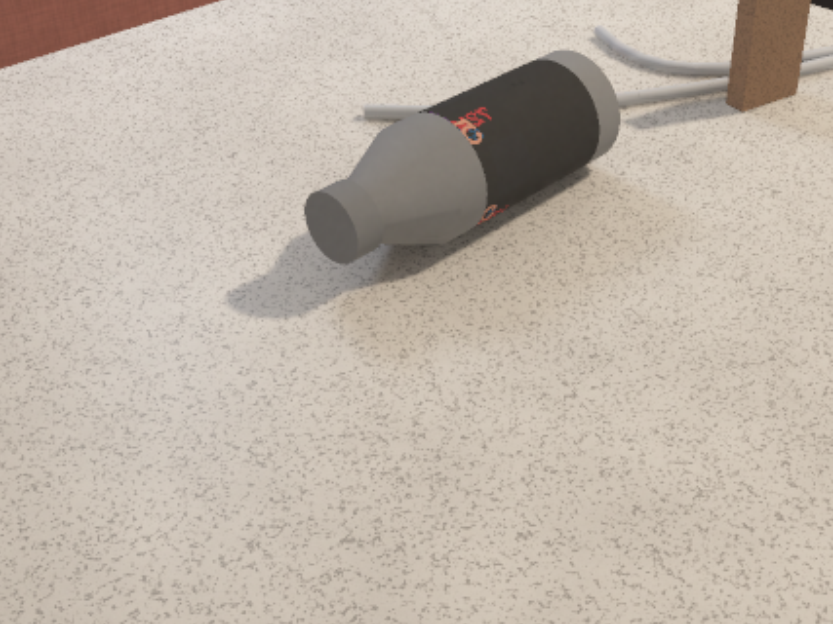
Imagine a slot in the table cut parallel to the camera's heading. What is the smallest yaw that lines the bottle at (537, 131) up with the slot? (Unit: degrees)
46
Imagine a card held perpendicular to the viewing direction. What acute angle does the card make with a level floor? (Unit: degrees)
55
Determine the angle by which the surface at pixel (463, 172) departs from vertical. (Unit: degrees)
29
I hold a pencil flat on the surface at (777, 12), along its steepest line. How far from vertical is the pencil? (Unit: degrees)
0
